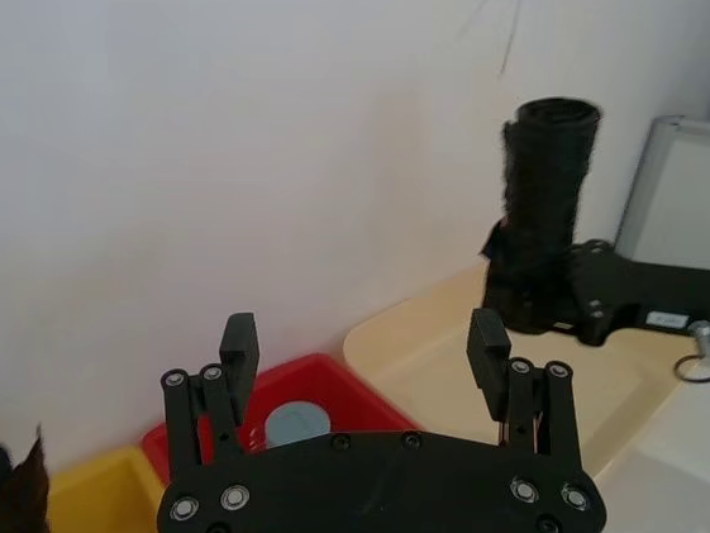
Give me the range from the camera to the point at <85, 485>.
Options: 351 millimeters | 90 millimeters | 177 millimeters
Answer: 351 millimeters
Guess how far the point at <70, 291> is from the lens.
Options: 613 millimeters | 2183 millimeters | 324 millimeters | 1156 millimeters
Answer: 324 millimeters
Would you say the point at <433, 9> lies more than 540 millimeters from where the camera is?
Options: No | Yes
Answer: No
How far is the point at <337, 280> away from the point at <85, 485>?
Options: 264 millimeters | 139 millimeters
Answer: 264 millimeters
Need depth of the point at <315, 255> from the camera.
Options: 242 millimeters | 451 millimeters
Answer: 451 millimeters
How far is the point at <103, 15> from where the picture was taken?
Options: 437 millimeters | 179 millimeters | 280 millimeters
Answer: 280 millimeters
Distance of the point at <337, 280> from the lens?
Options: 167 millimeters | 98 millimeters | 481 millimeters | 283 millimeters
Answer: 481 millimeters
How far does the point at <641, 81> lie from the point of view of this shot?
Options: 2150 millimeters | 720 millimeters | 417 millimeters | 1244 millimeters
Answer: 720 millimeters
